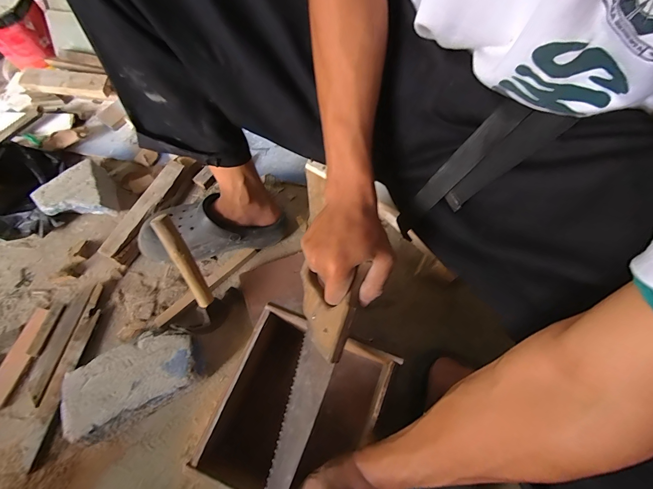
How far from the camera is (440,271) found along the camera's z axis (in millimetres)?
550

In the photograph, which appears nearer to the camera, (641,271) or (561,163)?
(641,271)

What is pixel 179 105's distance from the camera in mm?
438

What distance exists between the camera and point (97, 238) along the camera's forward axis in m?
0.695

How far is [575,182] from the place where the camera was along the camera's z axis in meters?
0.263

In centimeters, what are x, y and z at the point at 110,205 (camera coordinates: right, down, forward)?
(-44.6, -8.0, 67.4)

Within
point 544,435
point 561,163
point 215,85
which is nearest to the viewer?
point 544,435

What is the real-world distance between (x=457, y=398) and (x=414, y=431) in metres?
0.064

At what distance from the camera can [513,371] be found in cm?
22.3

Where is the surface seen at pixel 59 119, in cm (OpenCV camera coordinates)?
(-63.7, -29.9, 77.7)

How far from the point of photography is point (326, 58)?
1.041 feet

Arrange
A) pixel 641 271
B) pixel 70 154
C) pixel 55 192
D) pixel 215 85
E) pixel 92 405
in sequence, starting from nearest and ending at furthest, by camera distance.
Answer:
pixel 641 271, pixel 215 85, pixel 92 405, pixel 55 192, pixel 70 154

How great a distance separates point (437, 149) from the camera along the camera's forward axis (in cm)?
34.2

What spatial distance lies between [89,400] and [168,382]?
0.121 meters

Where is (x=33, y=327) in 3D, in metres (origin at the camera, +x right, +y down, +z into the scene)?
(-0.536, 0.153, 0.595)

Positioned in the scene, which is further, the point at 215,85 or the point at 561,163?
the point at 215,85

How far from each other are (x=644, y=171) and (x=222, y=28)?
40.5cm

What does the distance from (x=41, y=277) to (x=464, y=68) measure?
32.19 inches

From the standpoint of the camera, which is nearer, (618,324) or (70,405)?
(618,324)

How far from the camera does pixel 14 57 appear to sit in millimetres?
823

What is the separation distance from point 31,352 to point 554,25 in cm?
81.4

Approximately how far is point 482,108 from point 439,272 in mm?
315

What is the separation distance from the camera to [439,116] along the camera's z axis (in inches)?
12.65
